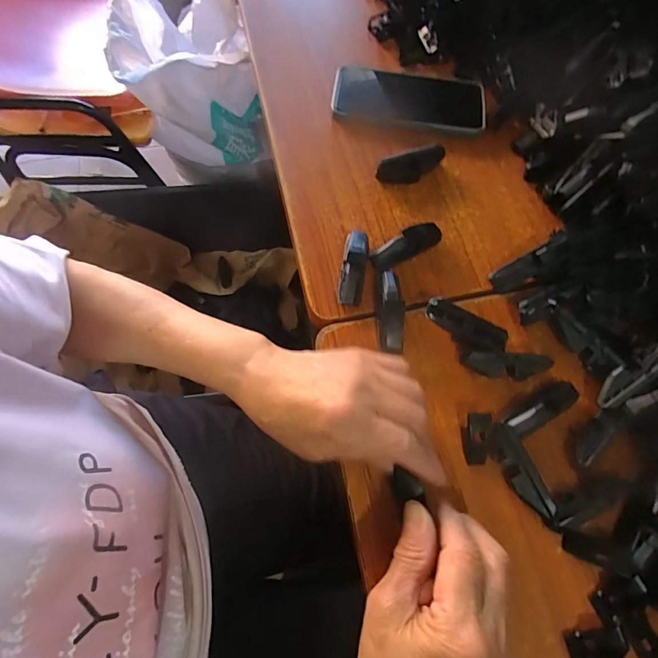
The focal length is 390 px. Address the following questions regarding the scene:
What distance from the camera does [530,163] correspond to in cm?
41.2

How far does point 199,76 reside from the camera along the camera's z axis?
582mm

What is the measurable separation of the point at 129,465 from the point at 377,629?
18.6 cm

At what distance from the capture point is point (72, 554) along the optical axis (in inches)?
8.10

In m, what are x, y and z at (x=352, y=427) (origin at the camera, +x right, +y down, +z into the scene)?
(0.014, 0.061, 0.242)

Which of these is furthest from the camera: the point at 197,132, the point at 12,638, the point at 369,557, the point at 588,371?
the point at 197,132

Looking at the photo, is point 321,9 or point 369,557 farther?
point 321,9

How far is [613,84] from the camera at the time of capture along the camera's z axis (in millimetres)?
403

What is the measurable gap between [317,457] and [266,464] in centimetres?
17.3

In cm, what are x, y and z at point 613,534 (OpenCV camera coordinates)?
(20.8, 15.1, 28.9)

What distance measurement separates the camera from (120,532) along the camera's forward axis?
0.762ft

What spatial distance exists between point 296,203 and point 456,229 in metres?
0.161

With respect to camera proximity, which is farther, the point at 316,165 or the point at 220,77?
the point at 220,77

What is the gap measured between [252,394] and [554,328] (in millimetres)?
266

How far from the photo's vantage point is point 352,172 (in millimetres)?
410

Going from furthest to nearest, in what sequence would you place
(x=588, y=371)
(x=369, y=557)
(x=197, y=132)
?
1. (x=197, y=132)
2. (x=588, y=371)
3. (x=369, y=557)

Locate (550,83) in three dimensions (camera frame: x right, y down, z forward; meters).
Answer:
(0.247, -0.273, 0.439)

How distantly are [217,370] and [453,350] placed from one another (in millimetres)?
196

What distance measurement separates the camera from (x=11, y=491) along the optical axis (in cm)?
19.0

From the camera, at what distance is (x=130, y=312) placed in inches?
12.04

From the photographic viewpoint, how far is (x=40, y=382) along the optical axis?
0.803 ft

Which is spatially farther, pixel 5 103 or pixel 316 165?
pixel 5 103

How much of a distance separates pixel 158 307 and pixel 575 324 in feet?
1.129
